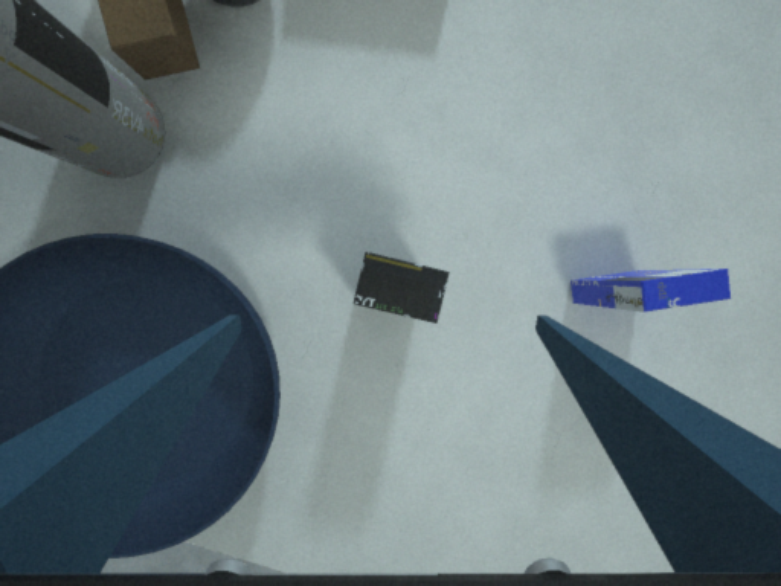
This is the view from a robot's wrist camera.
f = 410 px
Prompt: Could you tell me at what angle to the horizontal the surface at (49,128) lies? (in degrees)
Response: 90 degrees.

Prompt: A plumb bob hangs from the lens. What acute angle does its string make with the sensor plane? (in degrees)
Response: 86 degrees.

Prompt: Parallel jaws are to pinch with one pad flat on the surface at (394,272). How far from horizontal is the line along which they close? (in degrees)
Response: 90 degrees.

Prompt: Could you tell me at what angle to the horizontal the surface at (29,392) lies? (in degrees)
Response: 39 degrees.

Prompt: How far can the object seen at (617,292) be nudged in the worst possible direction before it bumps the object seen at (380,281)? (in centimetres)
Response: 9.1 cm.

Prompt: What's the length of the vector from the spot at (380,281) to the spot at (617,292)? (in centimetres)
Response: 12.5 cm.

